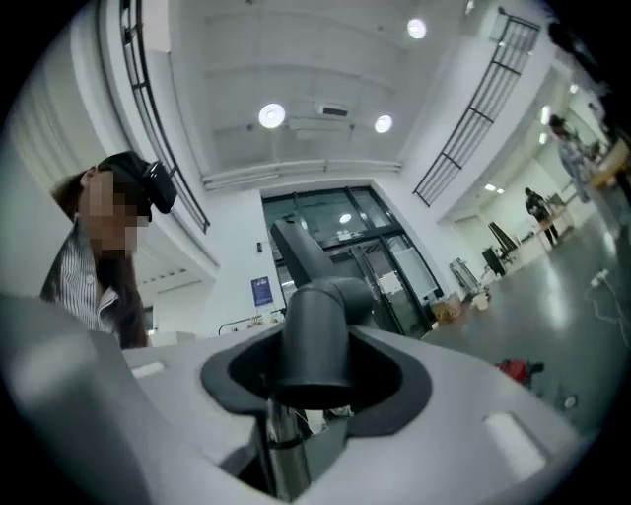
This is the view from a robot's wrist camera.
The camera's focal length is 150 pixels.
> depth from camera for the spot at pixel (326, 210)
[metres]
3.97 meters.
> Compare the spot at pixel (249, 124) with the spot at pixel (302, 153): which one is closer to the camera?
The spot at pixel (249, 124).
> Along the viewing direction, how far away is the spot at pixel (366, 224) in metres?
3.90 meters.
